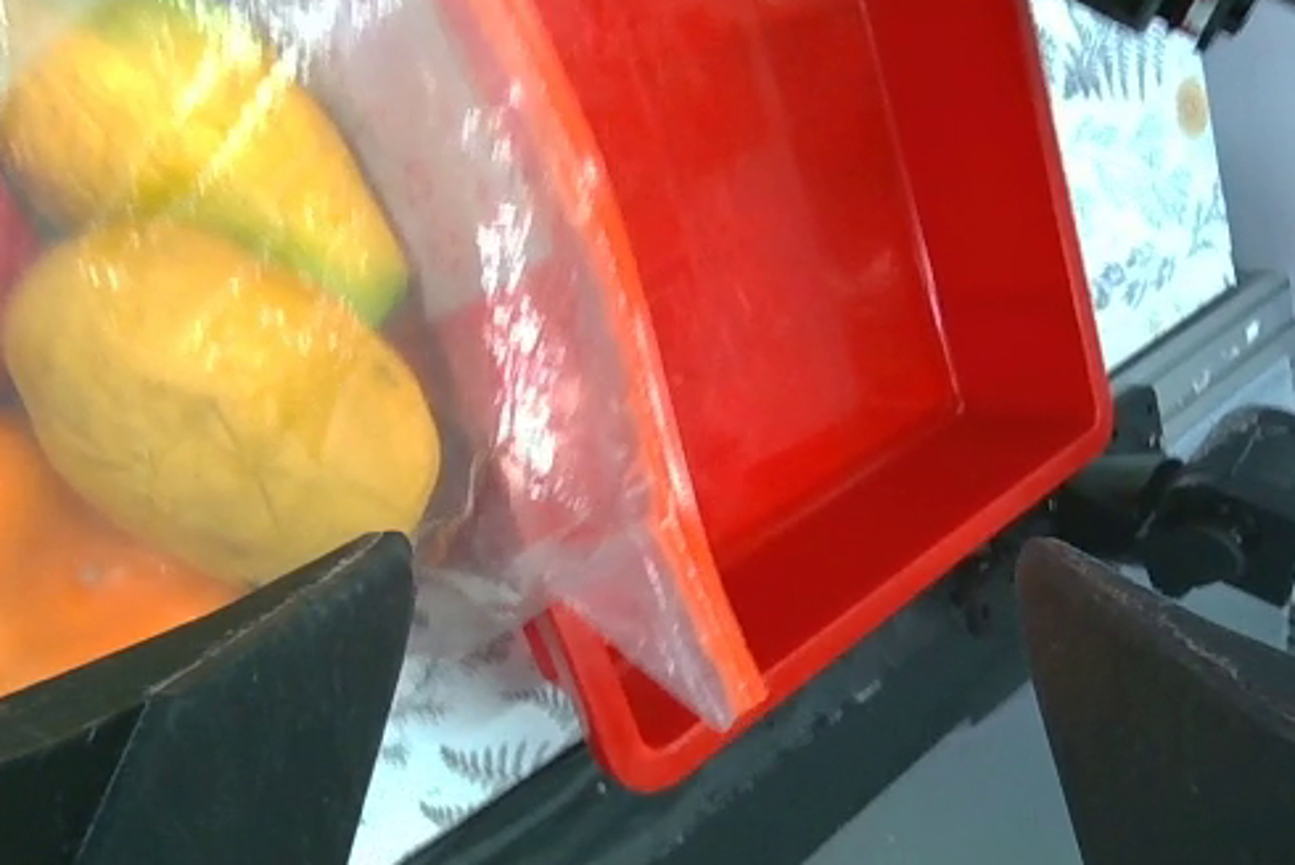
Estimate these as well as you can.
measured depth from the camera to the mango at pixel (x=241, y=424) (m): 0.208
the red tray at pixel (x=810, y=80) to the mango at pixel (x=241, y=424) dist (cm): 31.9
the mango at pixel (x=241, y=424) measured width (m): 0.063
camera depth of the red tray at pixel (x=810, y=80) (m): 0.453
